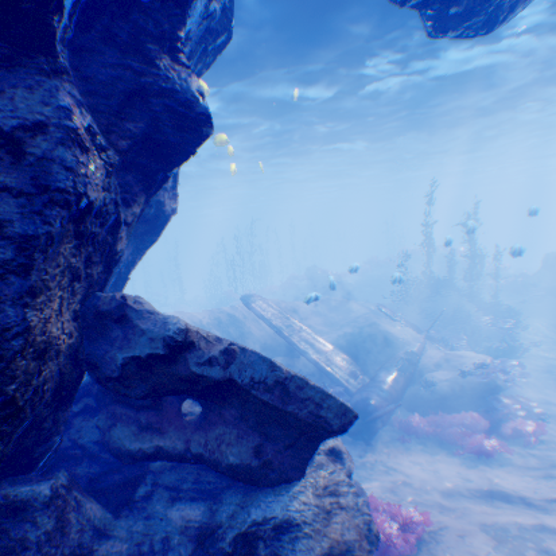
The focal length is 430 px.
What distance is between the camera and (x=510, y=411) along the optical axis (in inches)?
605

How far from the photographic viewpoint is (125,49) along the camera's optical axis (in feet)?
16.4

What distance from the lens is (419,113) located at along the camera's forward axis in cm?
2780

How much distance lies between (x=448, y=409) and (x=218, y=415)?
13.4 m

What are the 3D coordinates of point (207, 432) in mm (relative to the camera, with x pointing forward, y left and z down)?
(5343, 924, 2026)

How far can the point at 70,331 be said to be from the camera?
4.29 metres

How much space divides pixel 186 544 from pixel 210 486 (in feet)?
2.66

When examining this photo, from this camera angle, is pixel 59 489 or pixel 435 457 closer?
pixel 59 489

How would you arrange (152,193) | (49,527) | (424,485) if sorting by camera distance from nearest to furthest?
1. (49,527)
2. (152,193)
3. (424,485)

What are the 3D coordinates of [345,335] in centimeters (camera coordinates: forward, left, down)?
(1985, -296, 275)

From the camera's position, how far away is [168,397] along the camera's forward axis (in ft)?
19.0

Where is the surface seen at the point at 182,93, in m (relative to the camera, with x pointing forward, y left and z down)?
(5.39, 1.19, -2.19)

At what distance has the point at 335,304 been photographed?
80.7 feet

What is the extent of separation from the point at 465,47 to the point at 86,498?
799 inches

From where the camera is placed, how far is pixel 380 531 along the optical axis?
317 inches

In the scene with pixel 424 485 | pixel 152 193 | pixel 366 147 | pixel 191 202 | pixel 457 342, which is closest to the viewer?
pixel 152 193

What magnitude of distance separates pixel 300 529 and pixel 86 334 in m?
3.32

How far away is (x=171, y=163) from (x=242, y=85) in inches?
598

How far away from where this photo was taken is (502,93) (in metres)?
25.7

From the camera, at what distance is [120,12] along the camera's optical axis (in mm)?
4864

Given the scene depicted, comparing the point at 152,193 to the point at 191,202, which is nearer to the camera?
the point at 152,193

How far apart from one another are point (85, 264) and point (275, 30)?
13.1m
